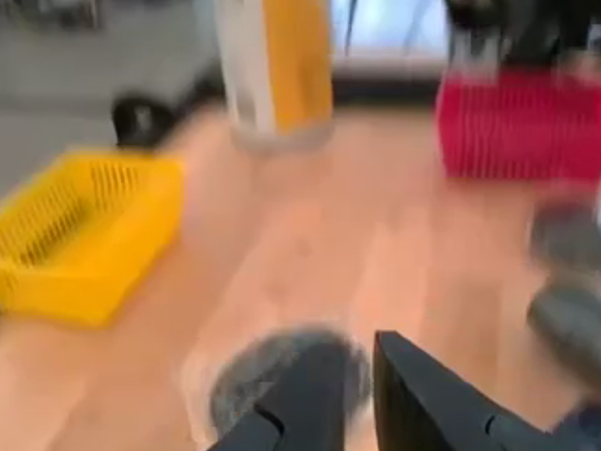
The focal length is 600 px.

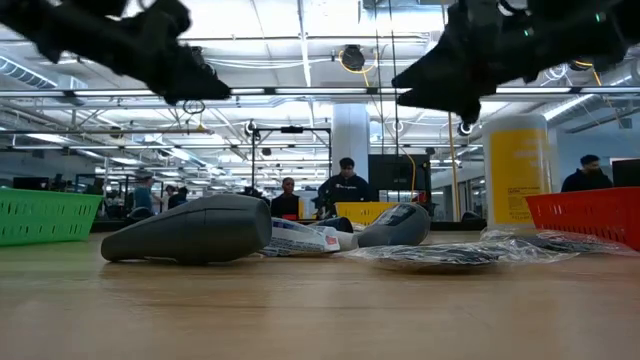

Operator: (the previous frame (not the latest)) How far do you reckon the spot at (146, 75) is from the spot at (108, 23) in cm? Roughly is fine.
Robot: 112 cm.
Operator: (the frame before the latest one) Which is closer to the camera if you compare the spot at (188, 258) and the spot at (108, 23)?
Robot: The spot at (188, 258).
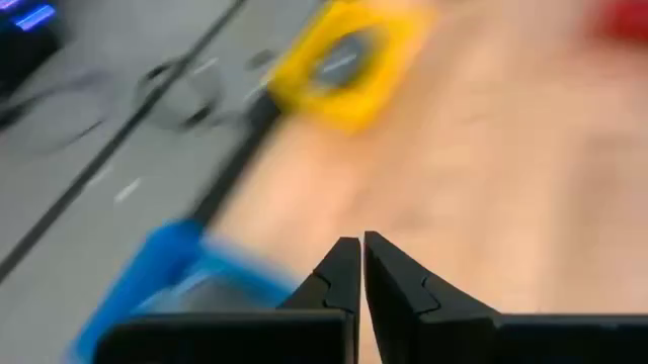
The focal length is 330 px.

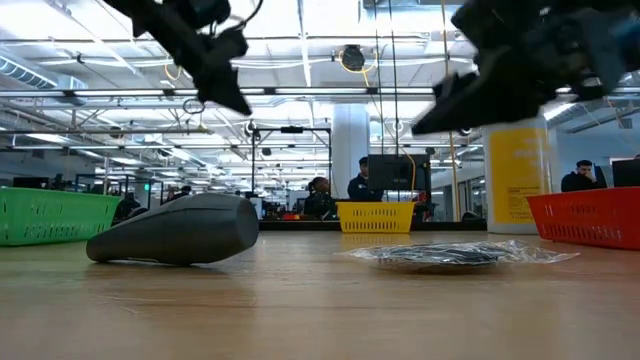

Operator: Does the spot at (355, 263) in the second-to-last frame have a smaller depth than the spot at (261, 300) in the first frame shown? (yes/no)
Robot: Yes.
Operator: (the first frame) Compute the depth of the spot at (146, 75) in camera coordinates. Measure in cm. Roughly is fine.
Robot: 315 cm.
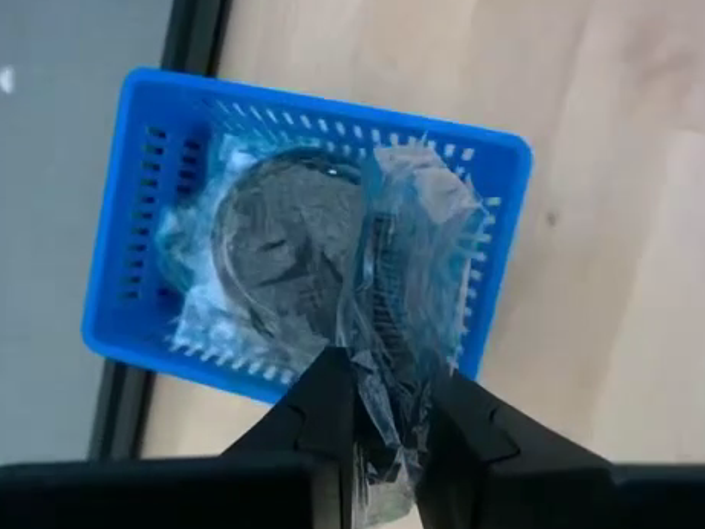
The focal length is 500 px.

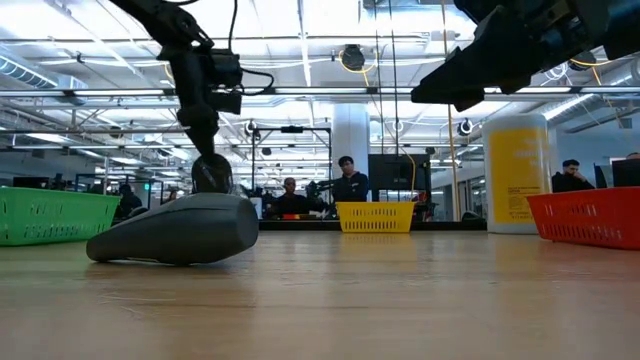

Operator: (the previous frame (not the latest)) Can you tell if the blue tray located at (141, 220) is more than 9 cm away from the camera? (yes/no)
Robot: Yes.
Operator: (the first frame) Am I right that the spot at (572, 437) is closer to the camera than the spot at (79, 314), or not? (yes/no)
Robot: Yes.
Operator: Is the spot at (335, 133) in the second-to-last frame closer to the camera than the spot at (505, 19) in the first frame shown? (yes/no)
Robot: Yes.
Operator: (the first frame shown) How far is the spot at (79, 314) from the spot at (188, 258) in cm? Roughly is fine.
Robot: 10 cm.
